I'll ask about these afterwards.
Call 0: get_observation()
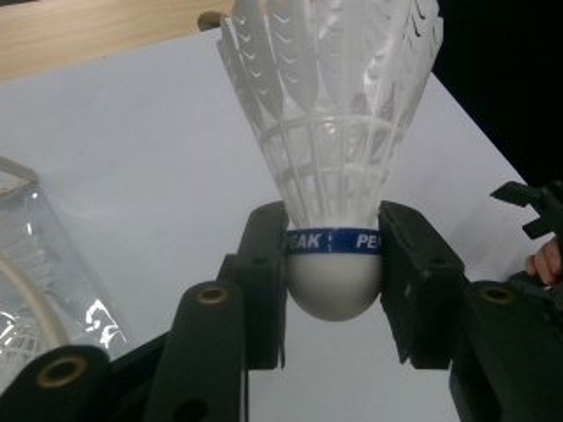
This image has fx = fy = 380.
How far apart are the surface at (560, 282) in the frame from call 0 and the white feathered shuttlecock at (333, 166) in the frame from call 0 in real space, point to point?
358 mm.
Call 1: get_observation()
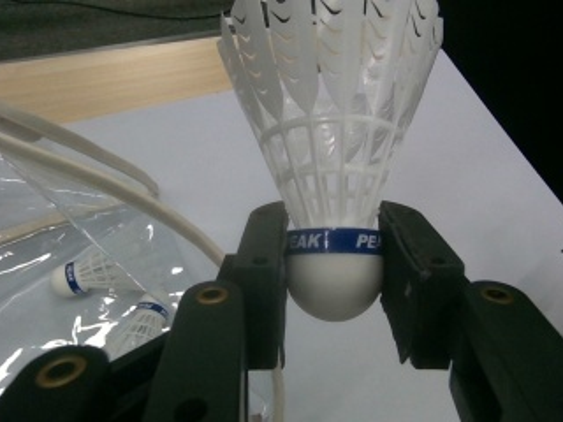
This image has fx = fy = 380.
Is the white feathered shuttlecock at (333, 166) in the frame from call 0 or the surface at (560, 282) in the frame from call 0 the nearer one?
The white feathered shuttlecock at (333, 166) in the frame from call 0.
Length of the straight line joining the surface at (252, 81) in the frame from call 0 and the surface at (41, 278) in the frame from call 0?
277 mm.
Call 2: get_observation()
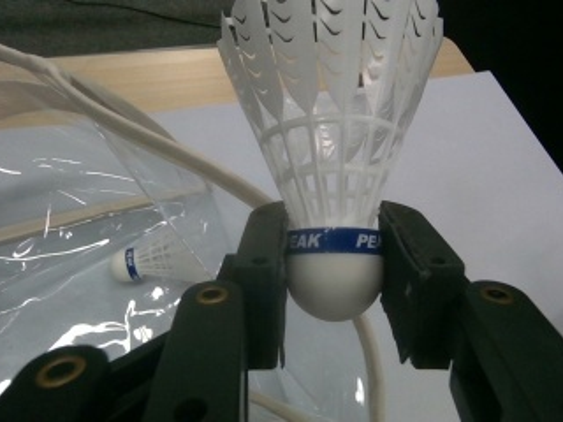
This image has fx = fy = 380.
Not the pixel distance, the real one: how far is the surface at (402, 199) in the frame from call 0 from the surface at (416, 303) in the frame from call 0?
385 mm.
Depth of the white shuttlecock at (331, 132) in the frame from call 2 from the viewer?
89 mm.
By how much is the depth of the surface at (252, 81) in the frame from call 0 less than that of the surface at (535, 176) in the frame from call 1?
460 mm.
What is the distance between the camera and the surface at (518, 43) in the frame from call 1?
817 mm.
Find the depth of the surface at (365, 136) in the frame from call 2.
89 mm.
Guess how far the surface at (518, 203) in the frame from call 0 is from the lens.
366 mm.
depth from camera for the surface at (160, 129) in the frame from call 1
398 mm.
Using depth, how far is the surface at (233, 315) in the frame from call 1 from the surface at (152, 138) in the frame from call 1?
361 mm.
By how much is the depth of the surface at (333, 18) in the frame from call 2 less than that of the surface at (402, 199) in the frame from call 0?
359 mm.
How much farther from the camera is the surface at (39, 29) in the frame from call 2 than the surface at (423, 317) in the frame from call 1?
1106 mm.
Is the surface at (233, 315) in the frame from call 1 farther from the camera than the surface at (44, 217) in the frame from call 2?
No.
